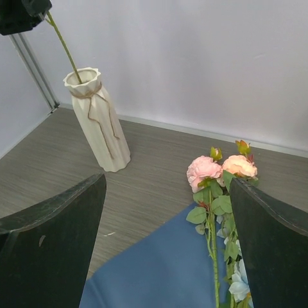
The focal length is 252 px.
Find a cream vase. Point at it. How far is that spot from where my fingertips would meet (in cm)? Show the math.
Where the fingertips would meet: at (166, 184), depth ≈ 14.9 cm
Cream vase: at (96, 118), depth ≈ 49.6 cm
Forward = object depth - fingertip depth = 49.6 - 14.9 = 34.7 cm
Right of the fingertips ≈ -14.4 cm
Down from the fingertips ≈ -8.8 cm
Distance = sqrt(forward^2 + right^2 + down^2) = sqrt(34.7^2 + (-14.4)^2 + (-8.8)^2) = 38.6 cm
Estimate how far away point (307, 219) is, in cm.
8.4
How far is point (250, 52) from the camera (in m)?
0.502
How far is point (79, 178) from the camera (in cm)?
61.3
